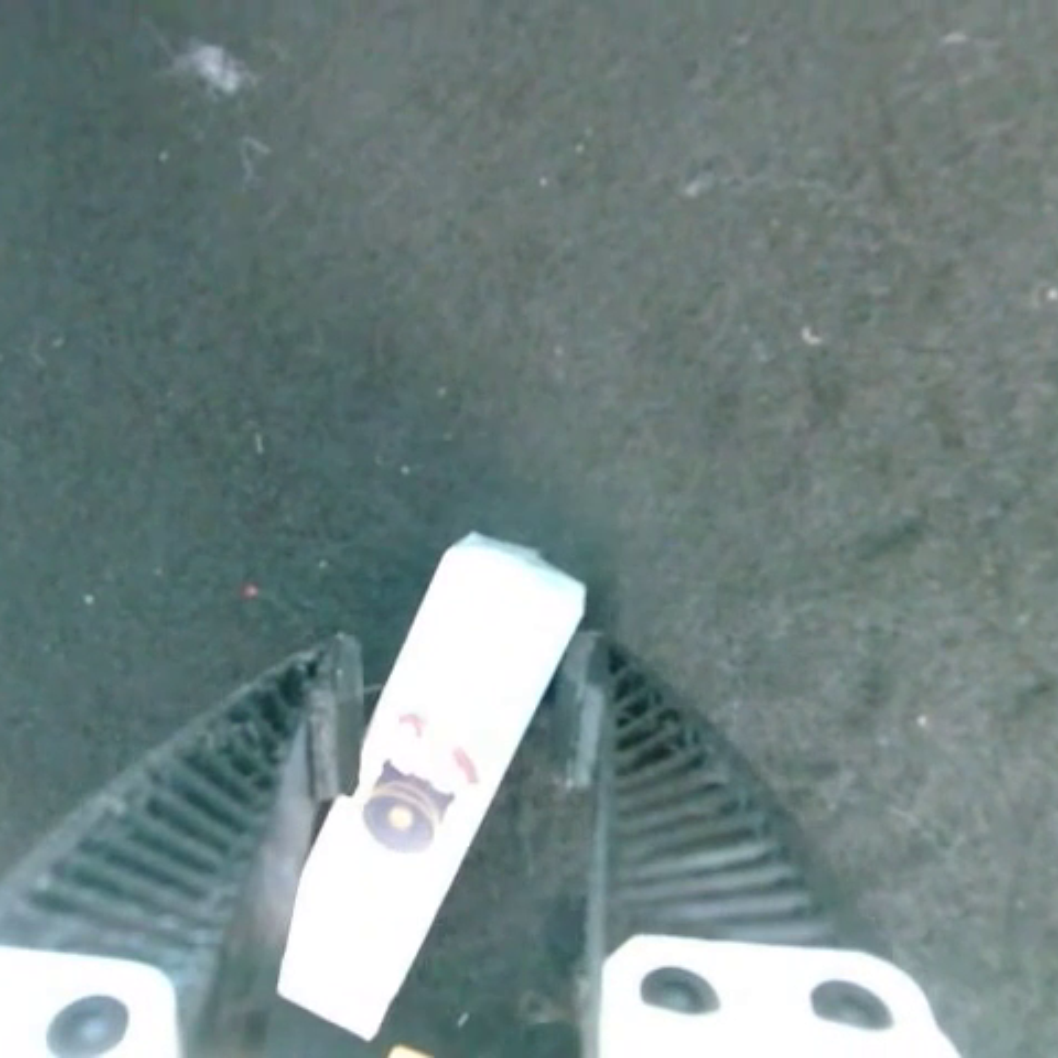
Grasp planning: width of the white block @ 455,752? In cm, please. About 1.7 centimeters.
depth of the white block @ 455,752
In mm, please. About 123 millimeters.
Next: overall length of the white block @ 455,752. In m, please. About 0.069 meters.
